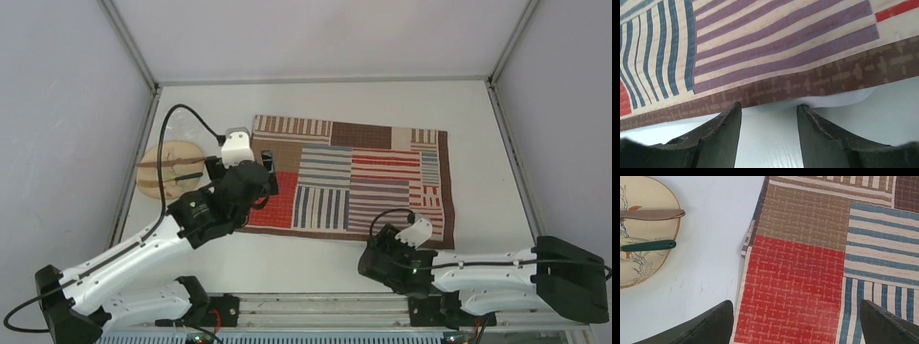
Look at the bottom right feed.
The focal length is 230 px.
Which side would I find the knife at x=647, y=214 on relative to my fingers, left or right? left
How much left-right adjustment before the fingers are lined up with the green-handled utensil at x=647, y=245? 22.8 centimeters left
Along the gripper's forward direction, how far do the fingertips have left to the knife at x=647, y=214? 23.1 centimeters
Please estimate how far the plate at x=655, y=197 lies ahead of the gripper tips along its pointing axis. 26.8 centimeters
Left or right: which way must the jaws travel to line up with the plate at x=655, y=197? left
